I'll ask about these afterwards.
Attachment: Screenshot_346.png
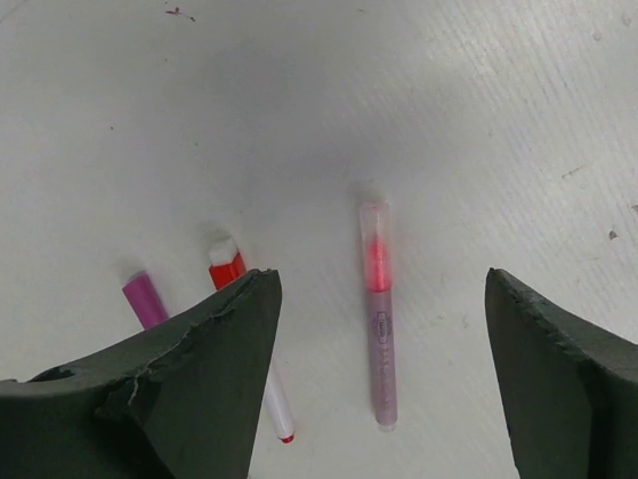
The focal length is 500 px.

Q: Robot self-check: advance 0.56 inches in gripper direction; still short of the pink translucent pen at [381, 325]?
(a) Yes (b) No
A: a
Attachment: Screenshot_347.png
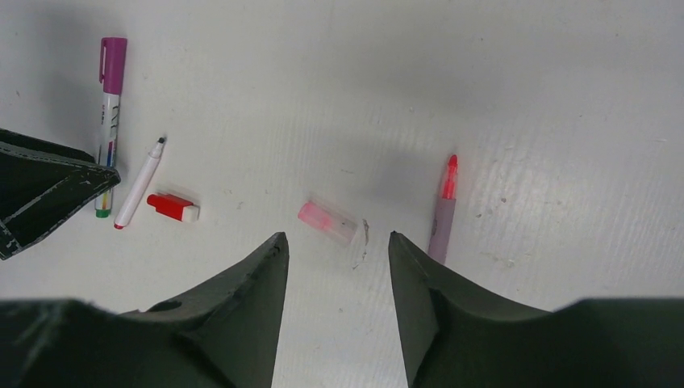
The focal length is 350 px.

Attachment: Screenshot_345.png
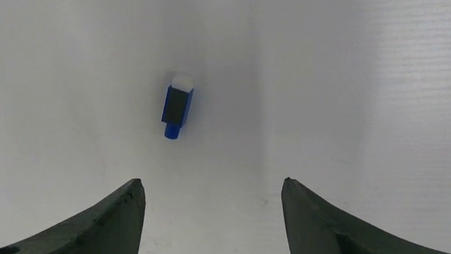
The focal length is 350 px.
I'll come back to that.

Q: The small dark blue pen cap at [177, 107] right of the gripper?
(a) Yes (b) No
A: b
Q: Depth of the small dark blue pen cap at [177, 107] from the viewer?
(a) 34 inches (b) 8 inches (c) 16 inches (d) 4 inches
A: b
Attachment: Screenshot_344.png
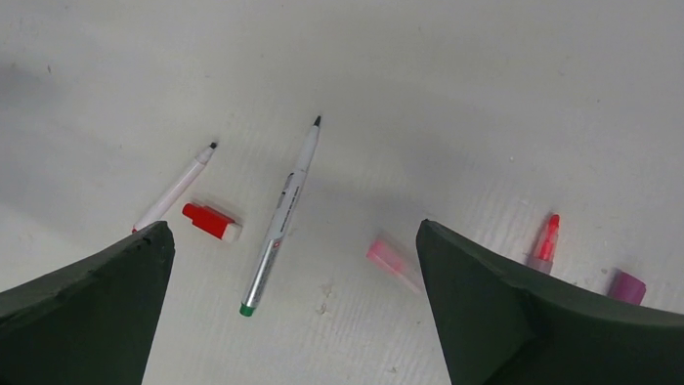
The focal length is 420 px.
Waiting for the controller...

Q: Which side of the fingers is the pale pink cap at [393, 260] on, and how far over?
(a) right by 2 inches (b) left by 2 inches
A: a
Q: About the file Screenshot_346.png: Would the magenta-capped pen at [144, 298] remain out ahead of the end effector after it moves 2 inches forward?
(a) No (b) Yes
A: a
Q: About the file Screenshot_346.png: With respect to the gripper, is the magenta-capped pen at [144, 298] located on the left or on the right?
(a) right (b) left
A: b
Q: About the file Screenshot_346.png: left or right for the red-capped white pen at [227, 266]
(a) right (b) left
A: b
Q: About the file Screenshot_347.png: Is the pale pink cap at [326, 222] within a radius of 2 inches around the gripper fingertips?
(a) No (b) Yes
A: a
